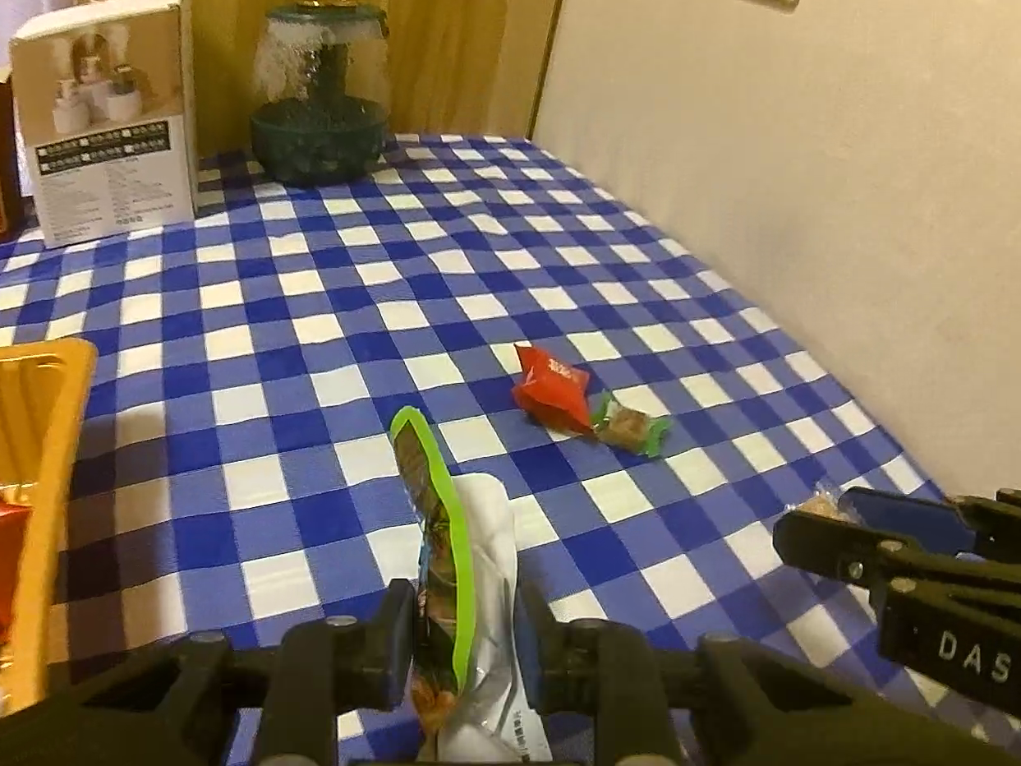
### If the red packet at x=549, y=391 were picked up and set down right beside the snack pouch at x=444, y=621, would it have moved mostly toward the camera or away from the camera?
Toward the camera.

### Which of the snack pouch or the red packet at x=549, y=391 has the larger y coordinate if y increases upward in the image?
The red packet.

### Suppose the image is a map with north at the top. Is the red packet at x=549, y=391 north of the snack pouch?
Yes.

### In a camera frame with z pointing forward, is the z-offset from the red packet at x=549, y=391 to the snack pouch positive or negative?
Negative.

